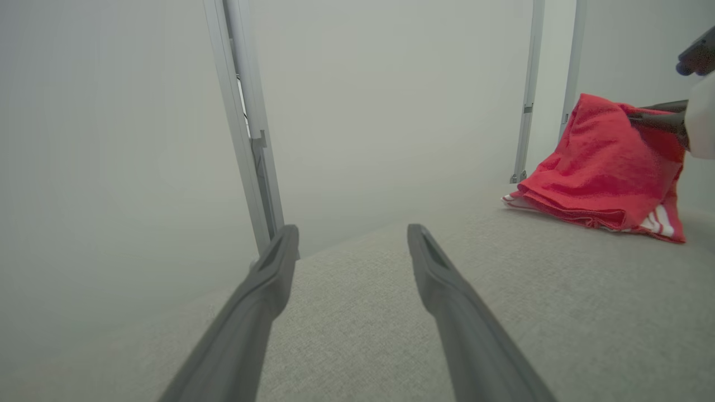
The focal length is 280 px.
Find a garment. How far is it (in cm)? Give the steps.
Position in the image: (598, 168)
Opposite edges: (592, 227), (620, 103)
Size in the image = sqrt((620 - 592)**2 + (227 - 103)**2) = 127 px
Physical size ~ 16.0 cm
Distance = focal length * physical size / size in the image = 280 * 16.0 / 127 = 35.3 cm
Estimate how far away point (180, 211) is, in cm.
48.9
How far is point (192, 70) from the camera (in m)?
0.448
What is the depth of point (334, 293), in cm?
26.9
